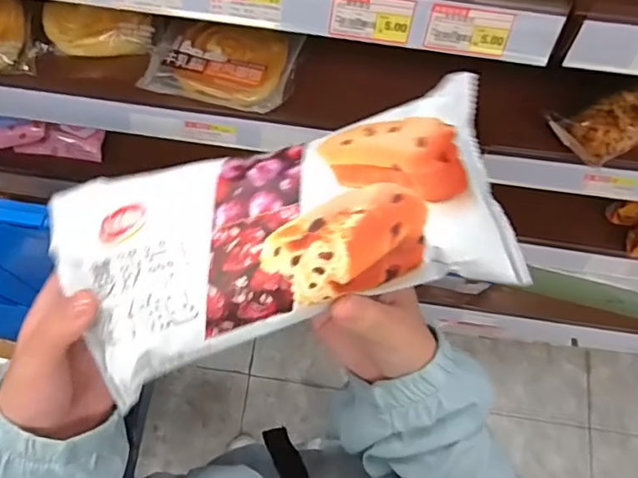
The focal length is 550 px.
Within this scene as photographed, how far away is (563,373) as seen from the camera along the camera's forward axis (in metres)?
1.39

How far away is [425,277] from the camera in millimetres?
258

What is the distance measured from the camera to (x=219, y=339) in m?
0.24

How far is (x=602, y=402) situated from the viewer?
140.8 cm

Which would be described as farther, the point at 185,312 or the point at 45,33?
the point at 45,33

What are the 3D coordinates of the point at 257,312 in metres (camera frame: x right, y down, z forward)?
(-0.027, 0.032, 0.240)

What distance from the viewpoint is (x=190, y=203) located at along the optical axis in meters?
0.24

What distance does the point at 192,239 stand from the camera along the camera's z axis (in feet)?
0.77

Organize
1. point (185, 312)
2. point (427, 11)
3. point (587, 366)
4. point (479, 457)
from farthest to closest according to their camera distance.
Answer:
1. point (587, 366)
2. point (427, 11)
3. point (479, 457)
4. point (185, 312)

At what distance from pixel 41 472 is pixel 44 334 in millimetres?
81

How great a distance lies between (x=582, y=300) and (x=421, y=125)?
1169mm

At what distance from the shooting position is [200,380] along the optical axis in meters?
1.30

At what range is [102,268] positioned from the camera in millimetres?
240

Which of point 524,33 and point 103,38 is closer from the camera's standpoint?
point 524,33

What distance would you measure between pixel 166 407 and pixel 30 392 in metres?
1.10

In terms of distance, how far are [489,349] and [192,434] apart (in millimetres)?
764

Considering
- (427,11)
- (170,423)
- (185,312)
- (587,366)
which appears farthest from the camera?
(587,366)

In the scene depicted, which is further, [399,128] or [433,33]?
[433,33]

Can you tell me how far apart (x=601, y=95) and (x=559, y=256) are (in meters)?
0.47

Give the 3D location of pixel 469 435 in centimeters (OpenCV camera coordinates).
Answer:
(8.5, 11.1, 31.6)

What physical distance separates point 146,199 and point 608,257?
0.95 meters

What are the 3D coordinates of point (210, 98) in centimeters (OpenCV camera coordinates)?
(-13.3, -17.2, 66.1)

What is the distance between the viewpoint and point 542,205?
1.06 meters
